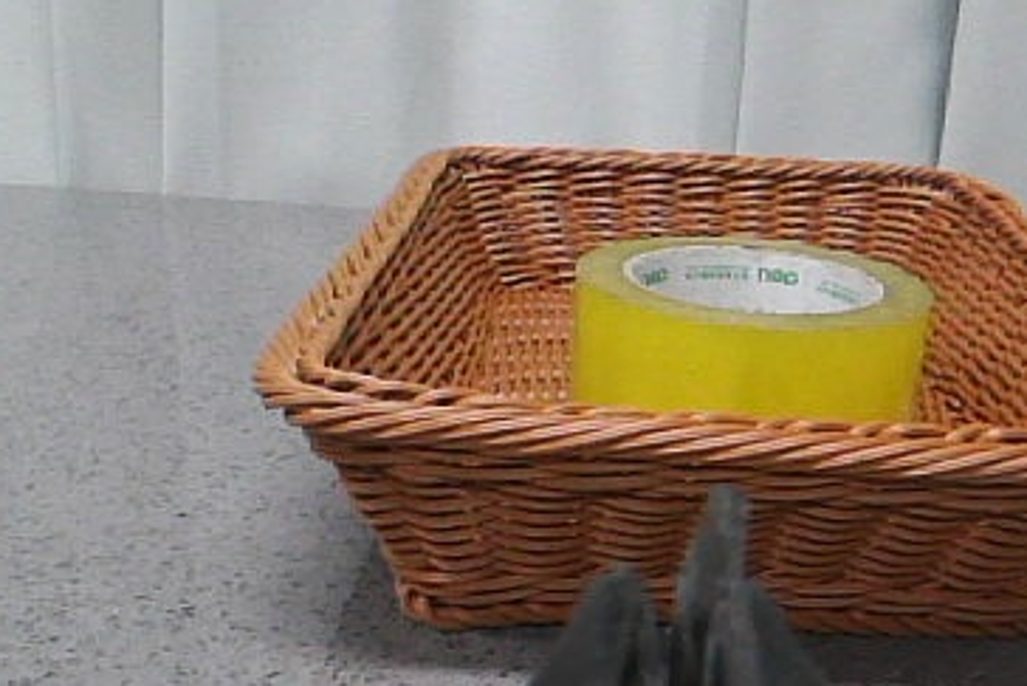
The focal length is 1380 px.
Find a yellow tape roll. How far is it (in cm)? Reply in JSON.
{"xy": [701, 326], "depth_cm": 38.3}
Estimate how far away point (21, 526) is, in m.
0.381
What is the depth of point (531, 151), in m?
0.603
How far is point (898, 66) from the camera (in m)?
0.767
